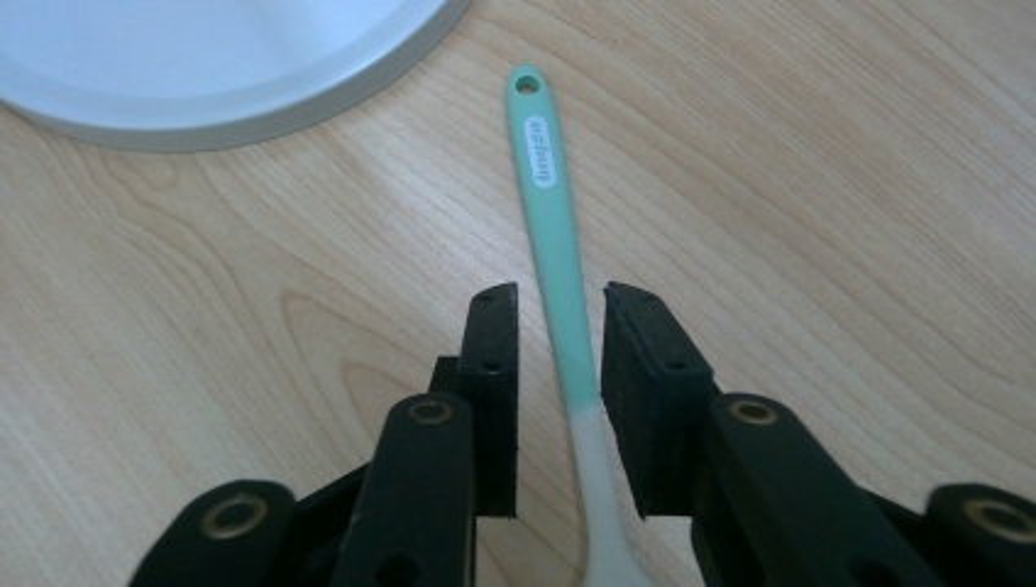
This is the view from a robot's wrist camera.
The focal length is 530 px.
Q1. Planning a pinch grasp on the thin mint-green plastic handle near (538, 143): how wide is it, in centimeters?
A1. I'd put it at 1.3 cm.

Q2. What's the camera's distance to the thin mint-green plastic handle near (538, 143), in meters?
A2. Close to 0.162 m.

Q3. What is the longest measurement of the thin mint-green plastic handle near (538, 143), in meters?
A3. I'd guess 0.109 m.

